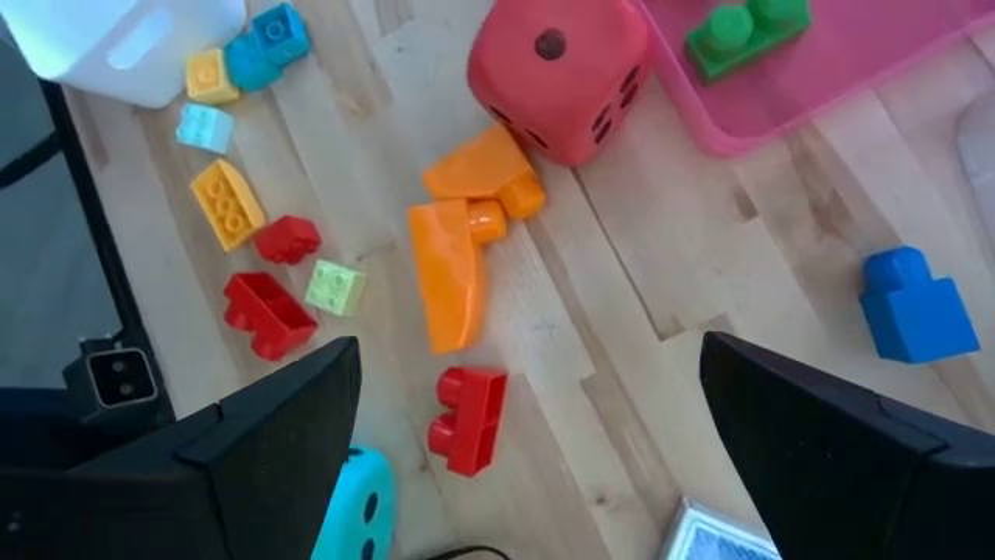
the green brick @ 336,282 separation from fingertips (meters): 0.272
fingertip-to-red die @ 557,69 distance (meters): 0.200
Vertical direction from the gripper's centerline to the pink tray @ 868,36 in wrist view: up
tool tip to the pink tray @ 868,36 along axis (meters): 0.234
the blue brick @ 918,318 camera depth (meters): 0.257
lateral correction for the pink tray @ 868,36 (meters): 0.210 right
the blue brick @ 918,318 horizontal side vs hand: right
